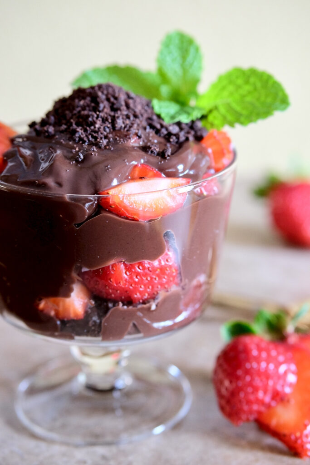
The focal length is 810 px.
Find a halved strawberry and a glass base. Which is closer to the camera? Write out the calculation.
Halved strawberry: at (134, 279), depth ≈ 25.9 cm
Glass base: at (102, 409), depth ≈ 31.7 cm
Depths: 25.9 < 31.7
Closer to the camera: halved strawberry
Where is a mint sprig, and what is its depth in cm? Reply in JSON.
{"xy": [184, 83], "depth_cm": 30.6}
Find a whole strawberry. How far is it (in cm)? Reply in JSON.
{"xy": [252, 376], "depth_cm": 28.5}
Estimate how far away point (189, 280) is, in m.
0.28
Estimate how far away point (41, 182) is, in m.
0.25
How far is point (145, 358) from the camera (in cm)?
35.0
